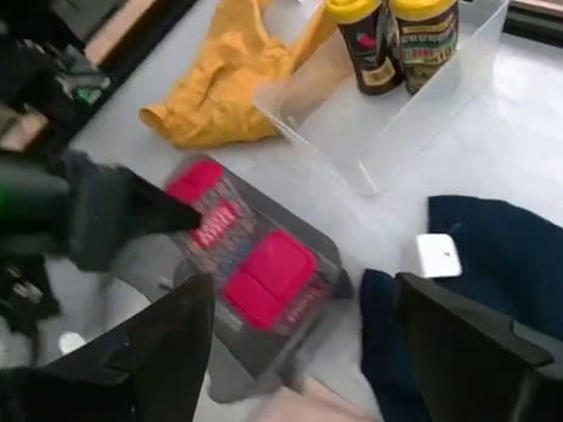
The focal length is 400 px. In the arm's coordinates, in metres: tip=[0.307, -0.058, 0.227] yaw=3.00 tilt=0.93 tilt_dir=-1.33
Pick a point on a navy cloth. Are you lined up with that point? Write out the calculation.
Navy cloth: at (539, 275)
Spot straight below the gripper: (424, 377)
Offset right in the image ≈ 0.090 m
Offset up in the image ≈ 0.062 m
Image right, in the arm's axes = (cos(yaw), sin(yaw)) = (cos(3.00), sin(3.00)) = (-0.990, 0.141)
Image up, in the arm's axes = (-sin(yaw), cos(yaw)) = (-0.141, -0.990)
Move = offset right × image right + offset up × image up = 0.090 × (-0.990, 0.141) + 0.062 × (-0.141, -0.990) = (-0.098, -0.049) m
Goal = tip + move = (0.307, -0.058) + (-0.098, -0.049) = (0.209, -0.107) m
Distance to move = √((-0.098)² + (-0.049)²) = 0.110 m
Lined up (within 0.02 m)? 0.110 ≥ 0.02, so no
